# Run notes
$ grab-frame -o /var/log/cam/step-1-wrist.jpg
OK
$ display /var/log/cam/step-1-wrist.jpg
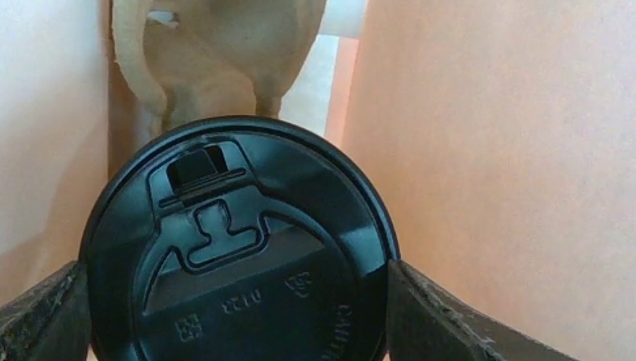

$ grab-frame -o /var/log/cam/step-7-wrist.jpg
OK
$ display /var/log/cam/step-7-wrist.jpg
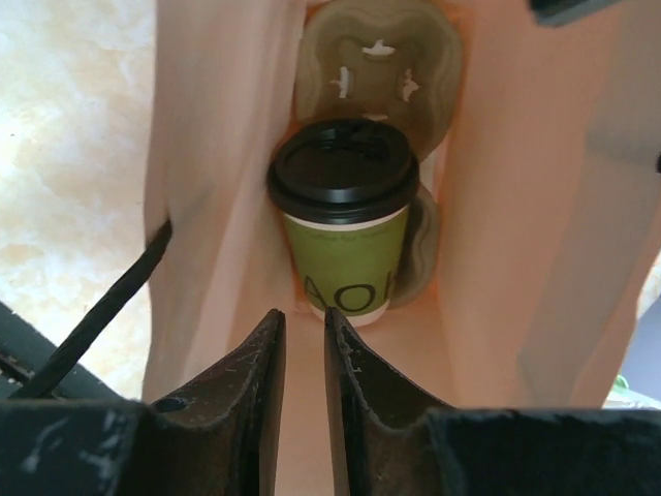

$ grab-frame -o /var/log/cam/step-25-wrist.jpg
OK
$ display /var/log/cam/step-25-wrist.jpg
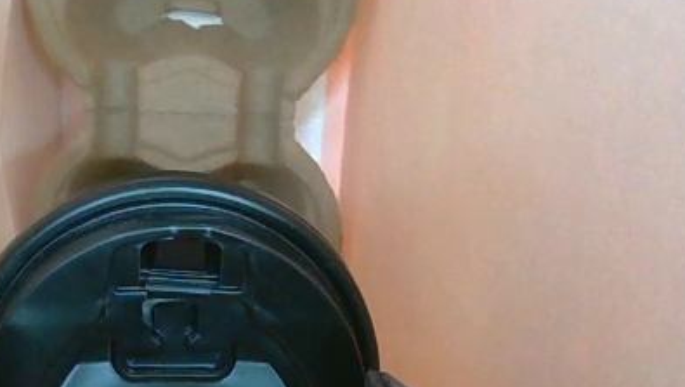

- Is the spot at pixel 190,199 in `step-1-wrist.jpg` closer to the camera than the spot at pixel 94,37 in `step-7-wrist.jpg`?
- yep
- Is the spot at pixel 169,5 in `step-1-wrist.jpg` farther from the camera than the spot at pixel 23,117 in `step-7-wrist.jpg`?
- nope
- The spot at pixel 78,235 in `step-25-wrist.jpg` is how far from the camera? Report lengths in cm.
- 14 centimetres
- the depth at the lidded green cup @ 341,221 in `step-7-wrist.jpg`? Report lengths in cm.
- 20 centimetres
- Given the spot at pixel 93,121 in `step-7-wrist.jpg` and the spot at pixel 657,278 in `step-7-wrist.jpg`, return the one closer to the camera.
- the spot at pixel 93,121 in `step-7-wrist.jpg`
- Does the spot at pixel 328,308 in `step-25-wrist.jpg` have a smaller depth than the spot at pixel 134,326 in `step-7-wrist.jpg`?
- yep
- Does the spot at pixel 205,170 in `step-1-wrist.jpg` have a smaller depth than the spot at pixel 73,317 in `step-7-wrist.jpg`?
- yep
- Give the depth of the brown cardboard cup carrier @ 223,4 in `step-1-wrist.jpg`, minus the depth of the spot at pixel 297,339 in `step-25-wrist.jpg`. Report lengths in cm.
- 5 centimetres
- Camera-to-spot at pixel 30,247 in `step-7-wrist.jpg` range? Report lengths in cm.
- 28 centimetres
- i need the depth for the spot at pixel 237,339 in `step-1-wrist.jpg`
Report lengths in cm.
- 14 centimetres
